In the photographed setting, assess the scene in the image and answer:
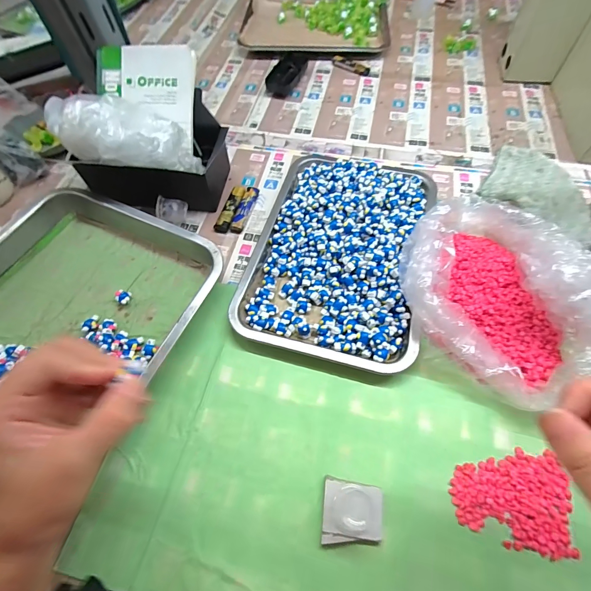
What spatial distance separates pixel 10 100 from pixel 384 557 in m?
0.722

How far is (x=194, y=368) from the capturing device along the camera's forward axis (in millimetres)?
366

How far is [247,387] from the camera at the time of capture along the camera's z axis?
1.153 ft

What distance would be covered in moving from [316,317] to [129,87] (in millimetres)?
413

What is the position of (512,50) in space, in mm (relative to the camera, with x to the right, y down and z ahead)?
(387, -439, 590)

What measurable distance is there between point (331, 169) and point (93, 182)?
339mm

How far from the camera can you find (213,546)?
0.283m

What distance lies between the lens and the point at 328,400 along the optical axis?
340 millimetres

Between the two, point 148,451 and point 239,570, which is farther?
point 148,451

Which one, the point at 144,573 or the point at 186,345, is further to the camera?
the point at 186,345

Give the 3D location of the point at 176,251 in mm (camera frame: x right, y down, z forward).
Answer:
(-154, -57, 427)

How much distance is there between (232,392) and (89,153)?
0.339 meters

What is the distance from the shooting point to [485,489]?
0.289 metres

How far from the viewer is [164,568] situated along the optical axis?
277mm

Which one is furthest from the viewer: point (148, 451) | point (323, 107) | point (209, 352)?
point (323, 107)

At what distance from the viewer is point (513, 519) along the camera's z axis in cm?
28.0

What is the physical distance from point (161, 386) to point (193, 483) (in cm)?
10.6

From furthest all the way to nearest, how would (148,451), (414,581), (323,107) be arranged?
(323,107), (148,451), (414,581)

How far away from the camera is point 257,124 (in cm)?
58.0

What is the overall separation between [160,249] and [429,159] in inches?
16.83

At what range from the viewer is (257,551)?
0.917 ft

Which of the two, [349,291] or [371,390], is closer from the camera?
[371,390]

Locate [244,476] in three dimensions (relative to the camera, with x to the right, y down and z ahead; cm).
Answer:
(-4.8, 16.9, 30.9)
